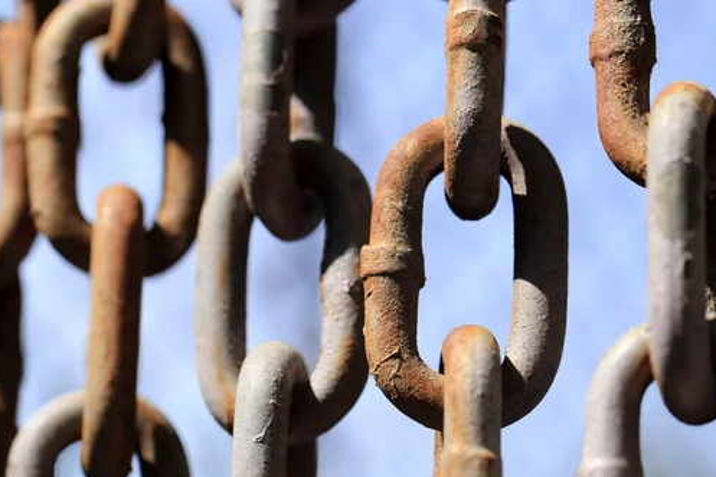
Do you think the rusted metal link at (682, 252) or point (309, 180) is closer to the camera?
rusted metal link at (682, 252)
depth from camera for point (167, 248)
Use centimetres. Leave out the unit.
55.3
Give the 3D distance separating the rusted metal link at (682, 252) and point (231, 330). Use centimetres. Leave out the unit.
11.0
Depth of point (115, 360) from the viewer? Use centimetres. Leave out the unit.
52.9
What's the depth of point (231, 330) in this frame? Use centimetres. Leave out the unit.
52.7
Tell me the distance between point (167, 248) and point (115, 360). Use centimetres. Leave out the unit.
3.3
